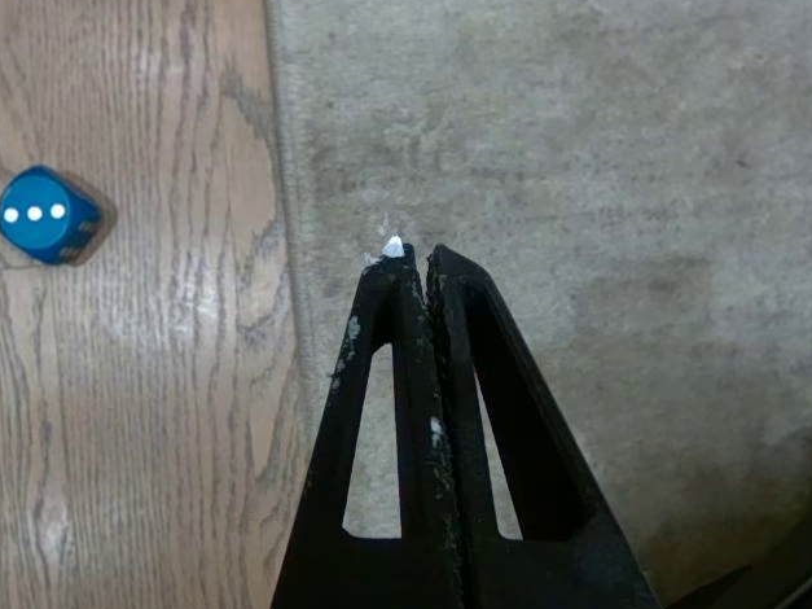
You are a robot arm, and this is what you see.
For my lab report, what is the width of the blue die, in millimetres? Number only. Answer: 59
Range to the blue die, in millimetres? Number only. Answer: 519
